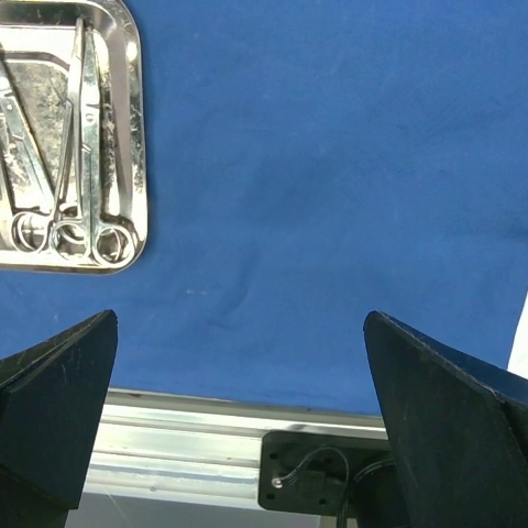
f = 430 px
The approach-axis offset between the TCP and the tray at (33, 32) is 17.4 centimetres.
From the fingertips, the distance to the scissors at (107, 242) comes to 15.5 centimetres.
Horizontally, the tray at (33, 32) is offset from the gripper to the left.
